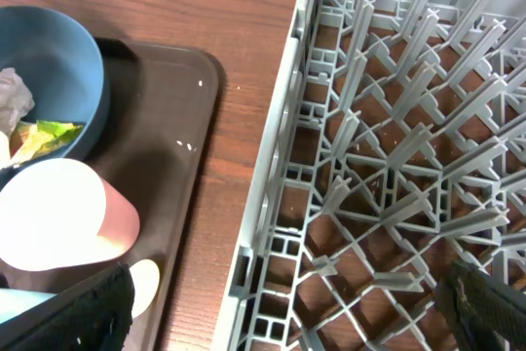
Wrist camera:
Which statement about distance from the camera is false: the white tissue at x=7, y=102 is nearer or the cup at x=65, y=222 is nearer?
the white tissue is nearer

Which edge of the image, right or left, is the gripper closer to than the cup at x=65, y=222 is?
right

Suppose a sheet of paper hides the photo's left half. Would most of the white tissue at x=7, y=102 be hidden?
yes

